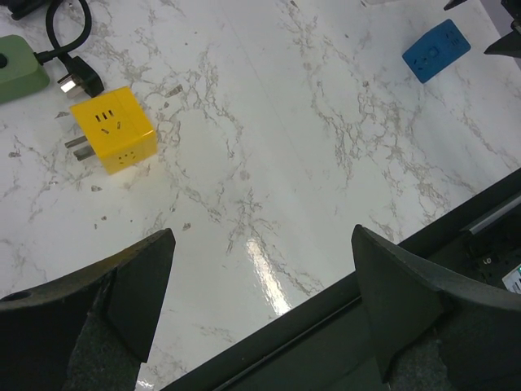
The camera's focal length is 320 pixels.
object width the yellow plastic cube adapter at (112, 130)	2.3 inches
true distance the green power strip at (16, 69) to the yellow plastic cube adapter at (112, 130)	4.5 inches
